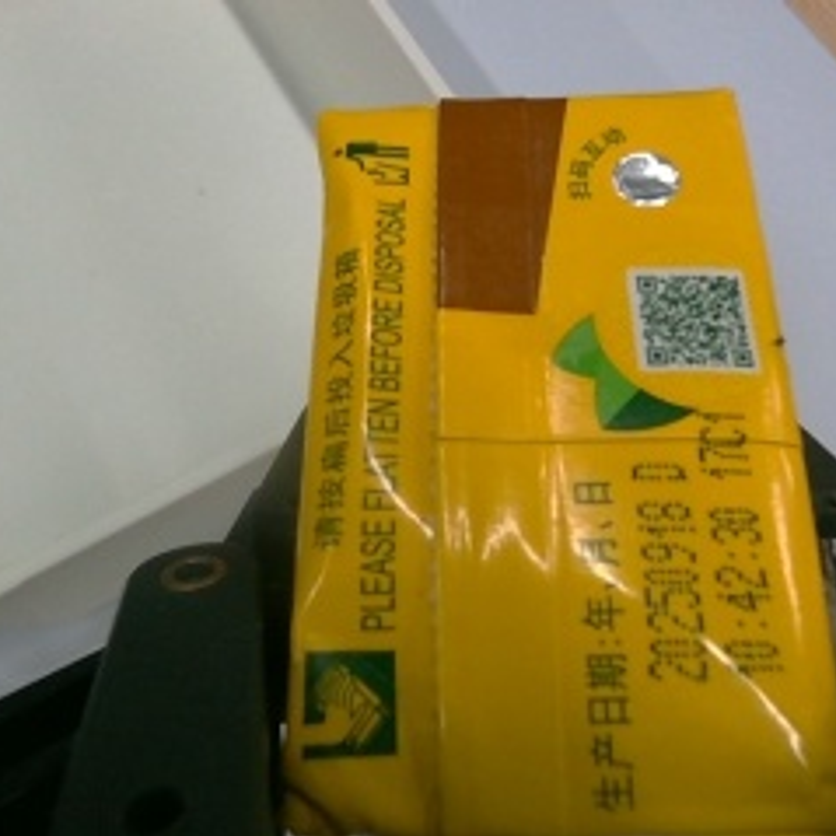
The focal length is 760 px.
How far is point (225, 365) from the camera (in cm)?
26.3
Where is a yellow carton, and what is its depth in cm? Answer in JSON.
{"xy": [568, 669], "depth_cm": 6.6}
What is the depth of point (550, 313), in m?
0.08
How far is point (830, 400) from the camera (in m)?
0.27
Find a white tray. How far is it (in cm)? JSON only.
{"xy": [36, 166], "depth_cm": 28.3}
